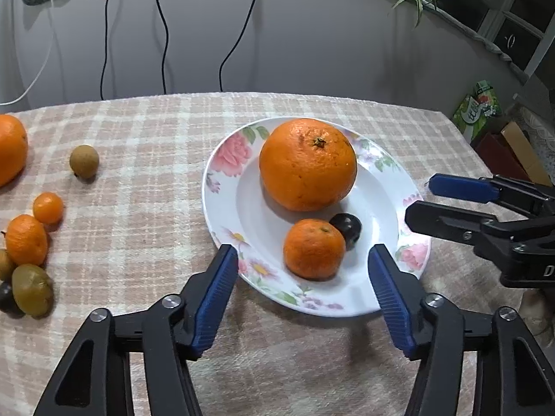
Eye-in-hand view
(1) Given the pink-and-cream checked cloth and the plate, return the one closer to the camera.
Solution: The pink-and-cream checked cloth
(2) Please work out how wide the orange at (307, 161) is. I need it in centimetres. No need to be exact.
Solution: About 7 centimeters
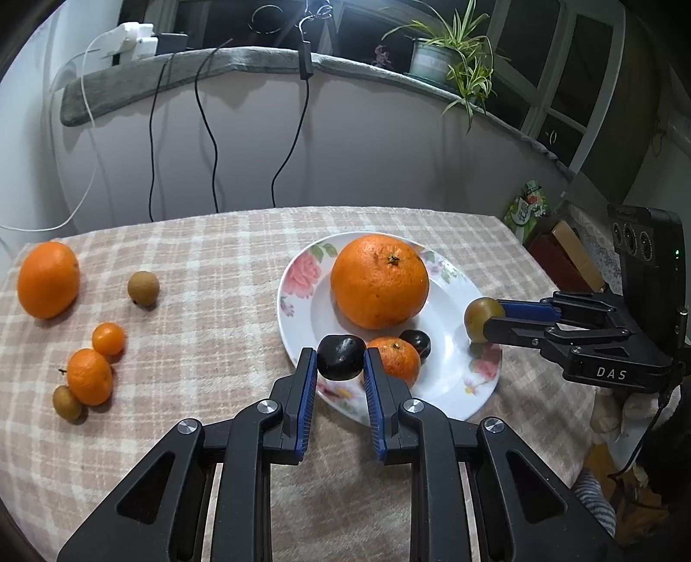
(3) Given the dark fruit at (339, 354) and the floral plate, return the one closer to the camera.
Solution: The dark fruit
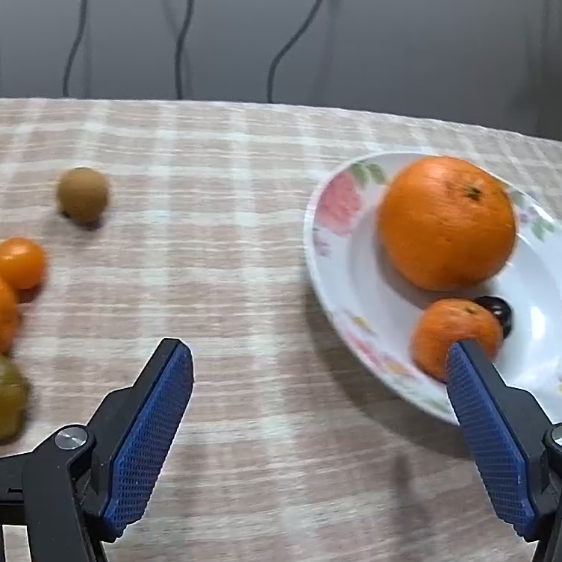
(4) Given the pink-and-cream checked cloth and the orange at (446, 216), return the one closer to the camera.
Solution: The pink-and-cream checked cloth
